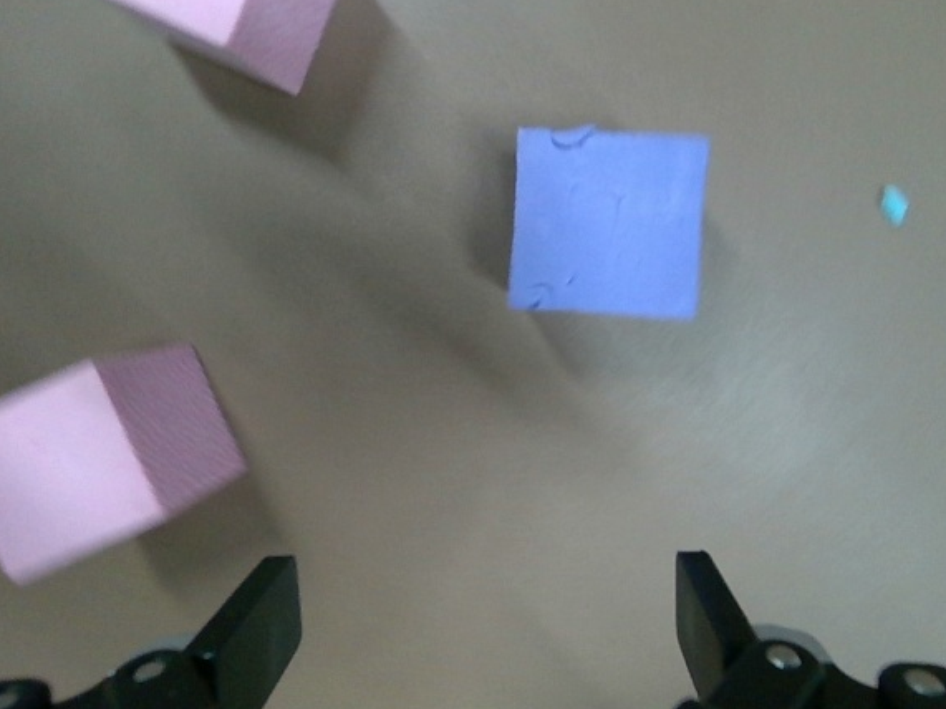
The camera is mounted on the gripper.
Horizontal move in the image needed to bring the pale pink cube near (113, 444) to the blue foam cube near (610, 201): right.
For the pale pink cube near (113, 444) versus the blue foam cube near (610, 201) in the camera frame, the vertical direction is down.
